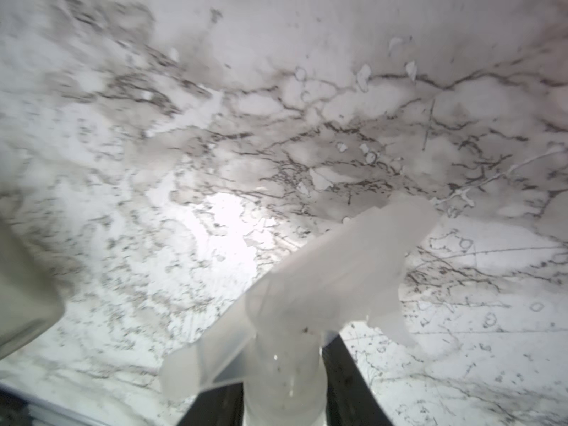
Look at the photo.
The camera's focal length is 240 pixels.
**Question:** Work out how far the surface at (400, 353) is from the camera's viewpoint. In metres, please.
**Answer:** About 0.151 m.

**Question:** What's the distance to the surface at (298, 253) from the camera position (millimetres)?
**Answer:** About 132 mm.

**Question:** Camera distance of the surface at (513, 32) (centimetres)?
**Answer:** About 8.5 cm.

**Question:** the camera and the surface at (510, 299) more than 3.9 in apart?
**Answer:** Yes.

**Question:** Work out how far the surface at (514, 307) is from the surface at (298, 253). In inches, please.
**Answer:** About 4.7 in.

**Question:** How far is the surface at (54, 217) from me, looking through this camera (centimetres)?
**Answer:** About 15.3 cm.

